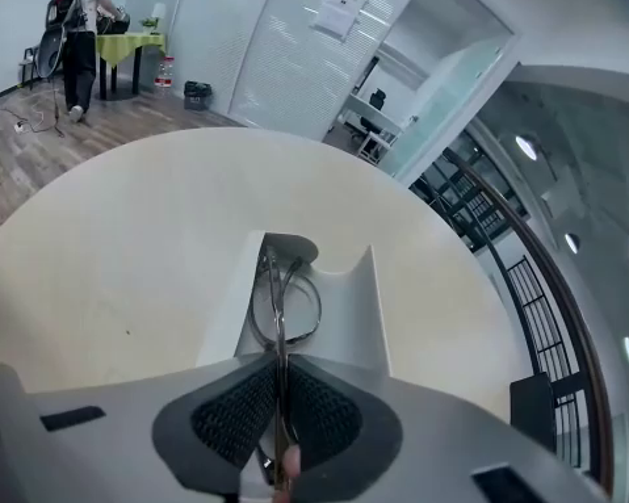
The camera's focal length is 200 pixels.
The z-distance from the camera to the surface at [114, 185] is 12.7 centimetres.
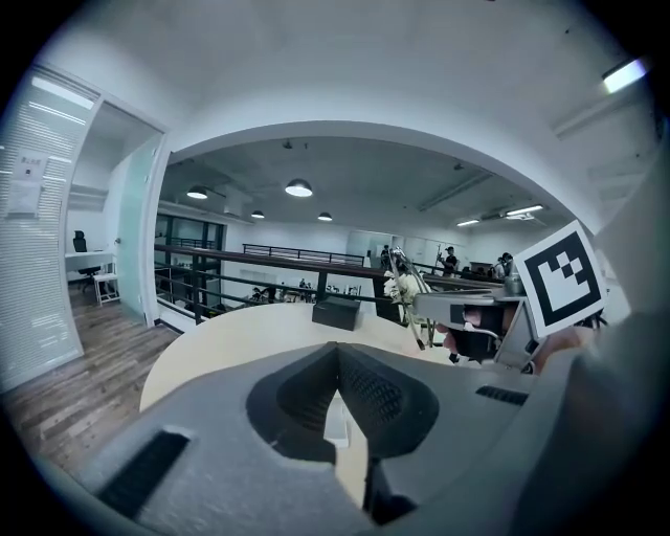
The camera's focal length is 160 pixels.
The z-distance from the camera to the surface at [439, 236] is 635.3 centimetres.
